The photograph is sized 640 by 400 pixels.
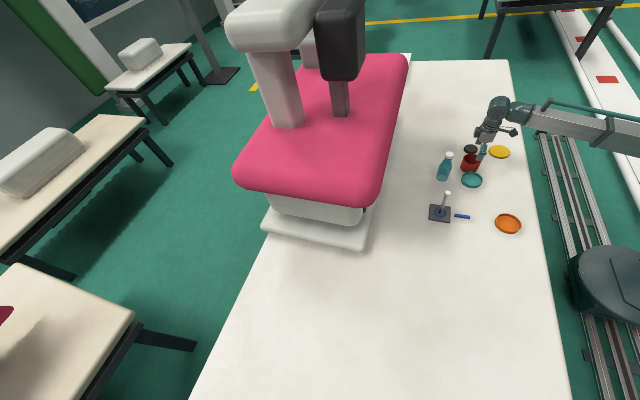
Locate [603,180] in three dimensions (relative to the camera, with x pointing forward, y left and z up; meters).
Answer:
(1.913, -2.203, 0.152)

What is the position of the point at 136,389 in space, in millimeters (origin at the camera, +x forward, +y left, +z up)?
(1597, 1190, -1229)

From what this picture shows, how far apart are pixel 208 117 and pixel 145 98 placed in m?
0.752

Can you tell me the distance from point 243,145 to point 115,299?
1.890 meters

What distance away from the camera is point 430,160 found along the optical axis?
1310 millimetres

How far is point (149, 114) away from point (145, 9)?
263.4cm

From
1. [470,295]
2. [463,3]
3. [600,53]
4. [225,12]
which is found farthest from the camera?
[225,12]

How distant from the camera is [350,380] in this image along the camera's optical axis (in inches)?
31.98

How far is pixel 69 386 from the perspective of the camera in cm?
100.1

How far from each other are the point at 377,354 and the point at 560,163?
2.309m

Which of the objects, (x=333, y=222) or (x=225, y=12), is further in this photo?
(x=225, y=12)

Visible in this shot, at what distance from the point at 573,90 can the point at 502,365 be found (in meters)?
3.190

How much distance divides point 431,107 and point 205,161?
7.992ft

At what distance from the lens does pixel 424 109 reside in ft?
5.136

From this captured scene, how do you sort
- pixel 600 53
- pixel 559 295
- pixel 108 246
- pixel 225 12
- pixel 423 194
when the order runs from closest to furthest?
pixel 423 194 < pixel 559 295 < pixel 108 246 < pixel 600 53 < pixel 225 12

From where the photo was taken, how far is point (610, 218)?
173.6 cm

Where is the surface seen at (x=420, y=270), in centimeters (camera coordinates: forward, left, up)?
(98.3, -40.1, -28.1)

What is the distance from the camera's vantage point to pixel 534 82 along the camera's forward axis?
8.972ft

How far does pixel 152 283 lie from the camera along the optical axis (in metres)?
2.039

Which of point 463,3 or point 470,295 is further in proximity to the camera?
point 463,3

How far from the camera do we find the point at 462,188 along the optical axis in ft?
3.854

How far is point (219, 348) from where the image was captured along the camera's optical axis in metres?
0.936
